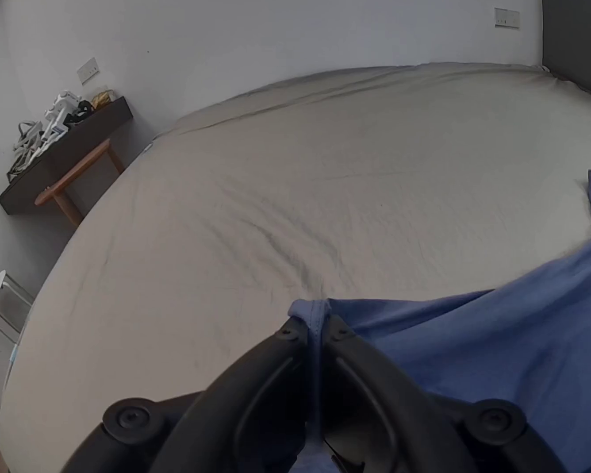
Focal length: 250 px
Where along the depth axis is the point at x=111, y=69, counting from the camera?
888 mm
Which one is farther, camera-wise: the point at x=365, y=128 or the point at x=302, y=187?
the point at x=365, y=128
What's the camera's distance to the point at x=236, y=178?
492 mm
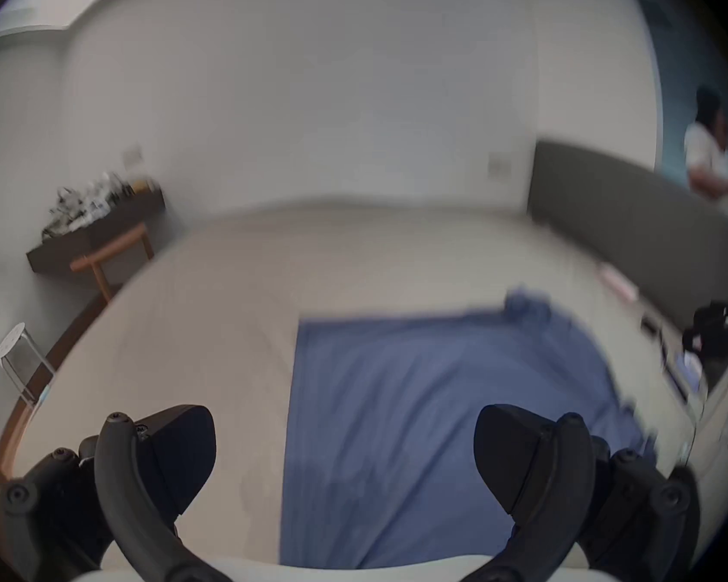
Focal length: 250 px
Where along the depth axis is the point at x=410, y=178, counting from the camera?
1220 mm
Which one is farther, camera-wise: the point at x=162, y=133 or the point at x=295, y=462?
the point at x=162, y=133
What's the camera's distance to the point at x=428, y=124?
1062 mm
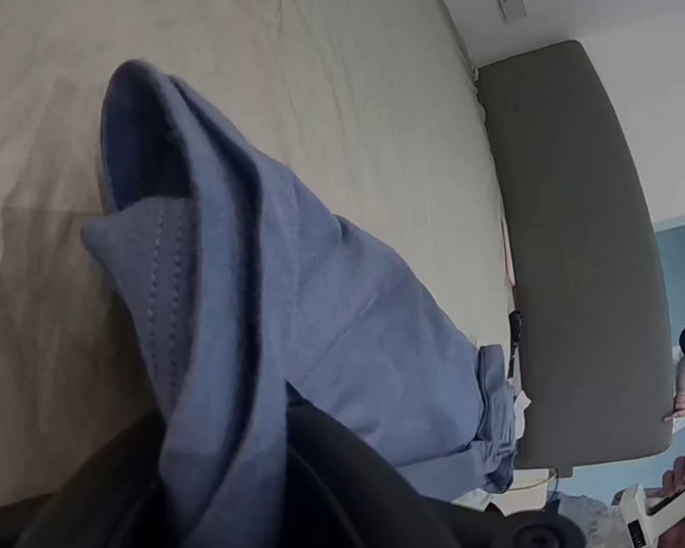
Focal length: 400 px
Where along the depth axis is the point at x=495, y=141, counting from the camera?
1418 mm
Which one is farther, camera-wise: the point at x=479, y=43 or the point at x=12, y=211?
the point at x=479, y=43
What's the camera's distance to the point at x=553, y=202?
1260 mm
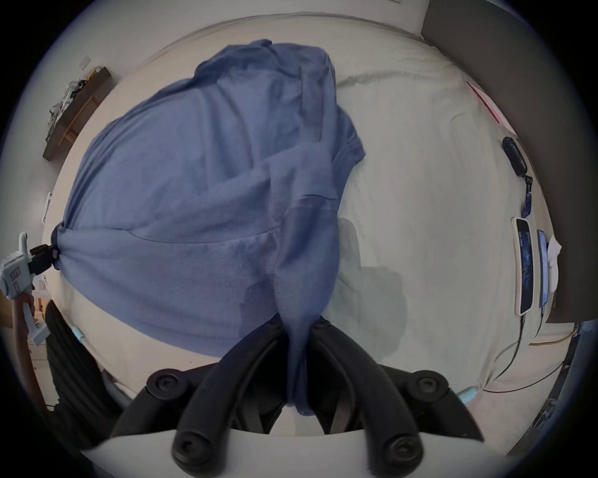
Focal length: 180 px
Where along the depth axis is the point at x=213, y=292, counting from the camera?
125 mm
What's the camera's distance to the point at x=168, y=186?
142 mm
